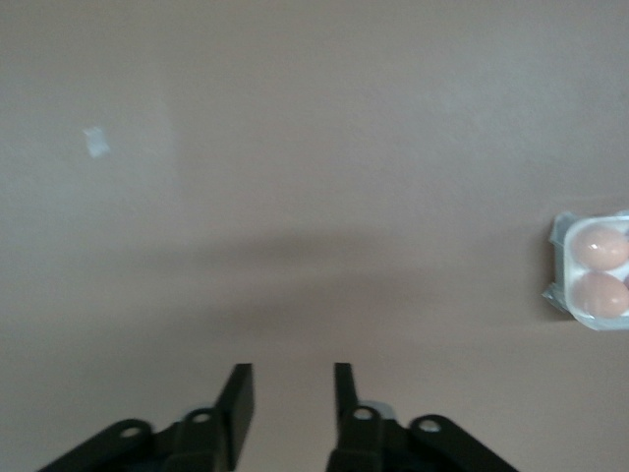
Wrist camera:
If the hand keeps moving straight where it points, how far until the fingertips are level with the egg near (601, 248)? Approx. 17.4 centimetres.
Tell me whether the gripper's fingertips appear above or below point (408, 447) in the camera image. Above.
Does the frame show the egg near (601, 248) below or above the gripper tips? Above.
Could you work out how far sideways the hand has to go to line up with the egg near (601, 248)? Right: 26.1 centimetres.
